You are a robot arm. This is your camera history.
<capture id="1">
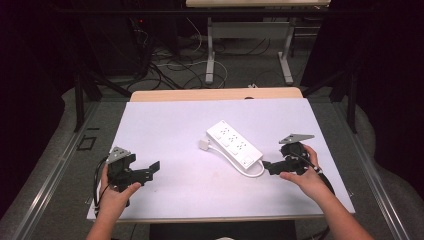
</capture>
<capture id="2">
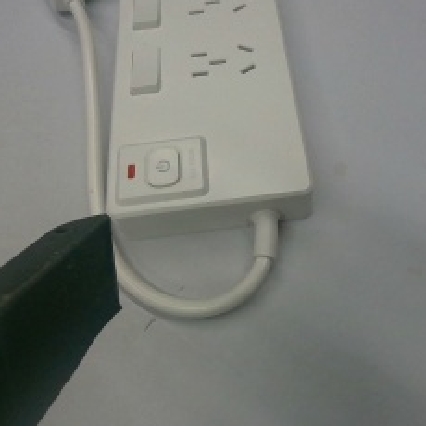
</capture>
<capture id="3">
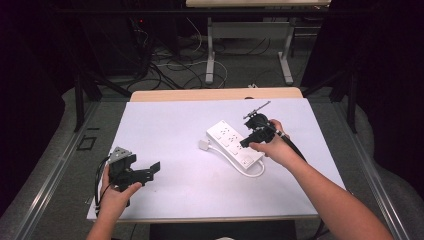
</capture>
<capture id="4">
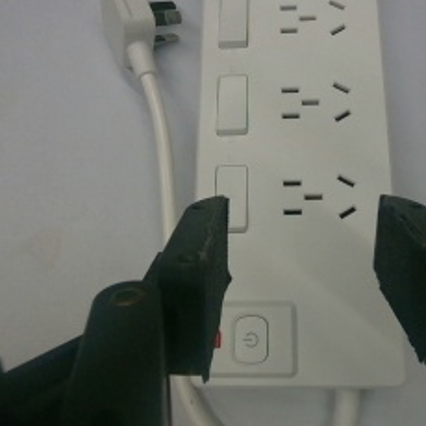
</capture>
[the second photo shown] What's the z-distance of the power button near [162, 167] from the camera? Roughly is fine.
roughly 7 in
